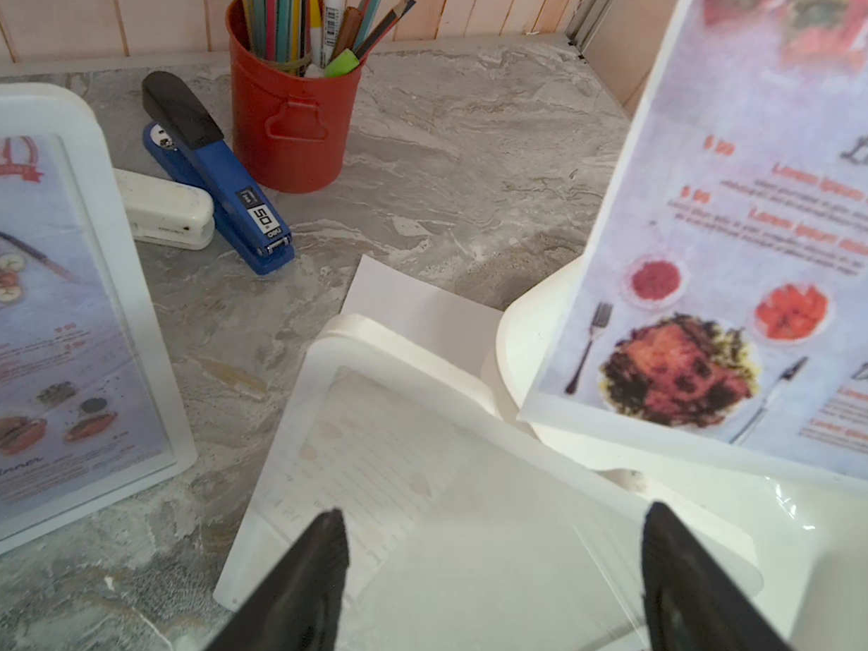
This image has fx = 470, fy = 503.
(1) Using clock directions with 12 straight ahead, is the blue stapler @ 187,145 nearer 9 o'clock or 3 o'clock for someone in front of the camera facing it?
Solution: 3 o'clock.
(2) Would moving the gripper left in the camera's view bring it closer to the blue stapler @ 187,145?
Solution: Yes.
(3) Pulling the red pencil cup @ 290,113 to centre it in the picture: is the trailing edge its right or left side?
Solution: Left.
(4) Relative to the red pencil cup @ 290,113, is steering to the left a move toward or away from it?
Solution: Toward.
